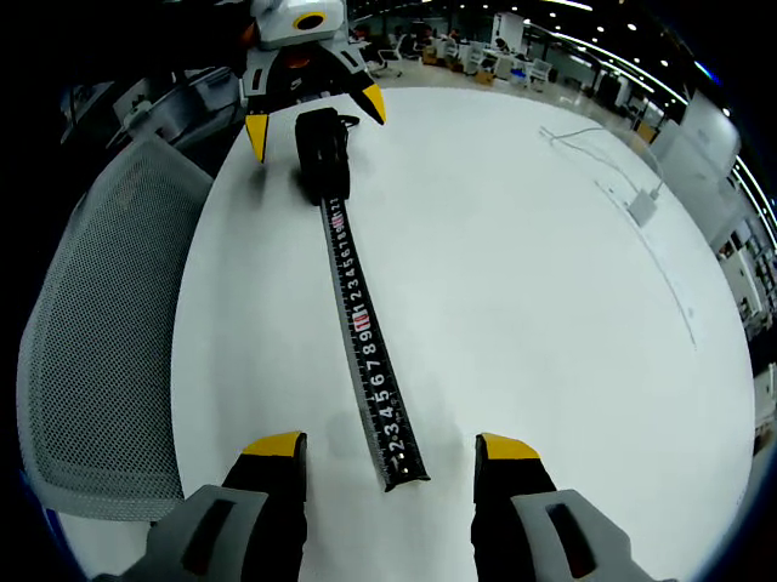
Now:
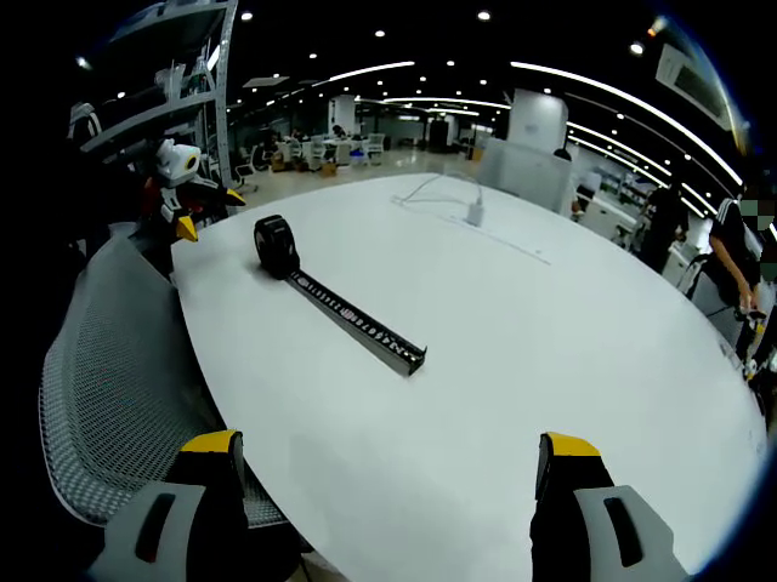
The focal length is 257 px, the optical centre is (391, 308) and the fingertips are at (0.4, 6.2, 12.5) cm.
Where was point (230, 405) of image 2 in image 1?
[181, 389]
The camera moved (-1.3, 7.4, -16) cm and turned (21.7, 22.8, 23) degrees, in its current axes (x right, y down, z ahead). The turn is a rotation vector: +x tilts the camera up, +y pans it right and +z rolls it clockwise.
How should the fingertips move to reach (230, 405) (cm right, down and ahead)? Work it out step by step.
Match in image 1: (181, 389)
Lens distortion: too large to triangulate
Depth by eye: about 19.1 cm
Right of the camera: about -14.9 cm
Down from the camera: about 9.0 cm
From the fingertips = (right, down, depth) - fingertips = (-14.9, 9.0, 19.1) - (0.4, 6.2, 12.5) = (-15.3, 2.8, 6.6) cm
Between the fingers? no
